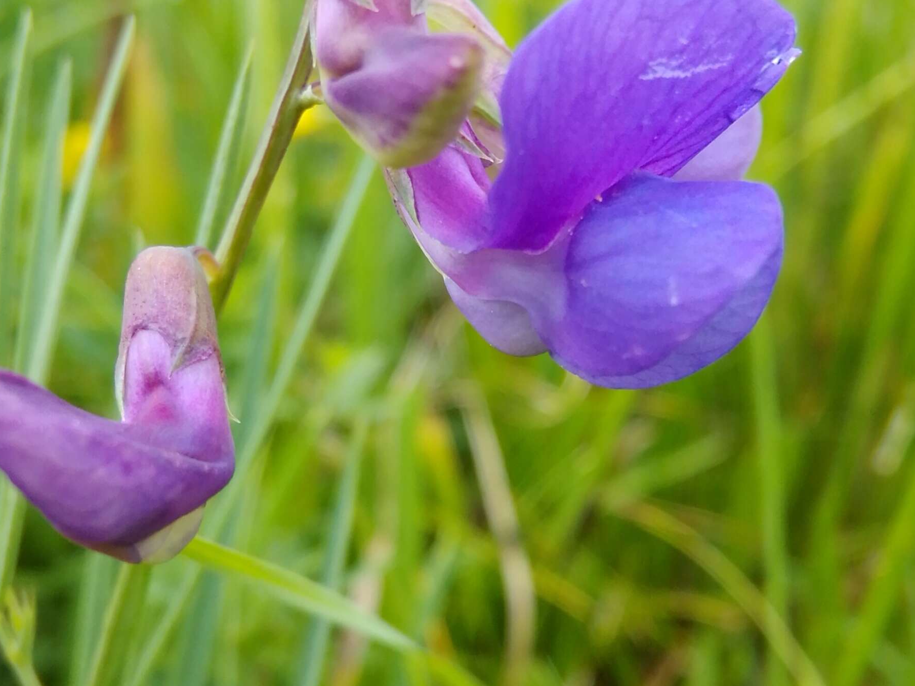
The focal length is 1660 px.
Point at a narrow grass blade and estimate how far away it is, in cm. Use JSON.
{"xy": [2, 287], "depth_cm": 10.5}
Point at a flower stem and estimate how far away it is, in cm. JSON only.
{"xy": [270, 143], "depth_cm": 9.4}
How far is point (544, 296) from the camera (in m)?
0.10
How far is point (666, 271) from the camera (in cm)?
8.9
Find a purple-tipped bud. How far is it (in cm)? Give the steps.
Pixel: (151, 433)
Edges: (70, 537), (202, 272)
Size in the image = sqrt((202 - 70)**2 + (537 - 272)**2) = 296 px
True size ~ 1.5 cm
Depth = focal length * true size / size in the image = 1660 * 1.5 / 296 = 8.4 cm
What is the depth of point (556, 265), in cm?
9.6
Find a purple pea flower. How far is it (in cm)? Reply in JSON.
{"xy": [615, 178], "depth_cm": 9.5}
